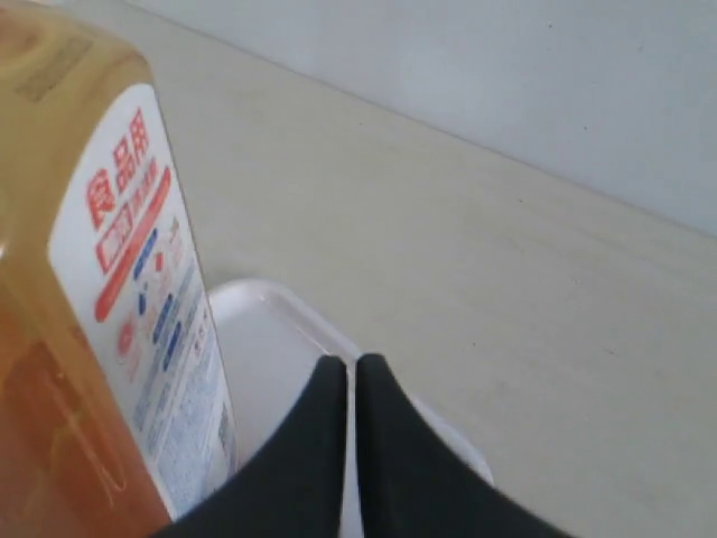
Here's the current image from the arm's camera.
Q1. how far the surface at (276, 58) from the tray at (263, 337)
In cm, please. Leave out the unit. Not visible? Then just say "null".
A1. 41.6

Q2. Find which of the surface at (569, 506) and the surface at (518, 36) lies farther from the camera.
A2. surface at (518, 36)

Q3. How far apart, point to point, are the surface at (449, 165) and the surface at (524, 381), in cm? Leave out the unit.
A3. 22.7

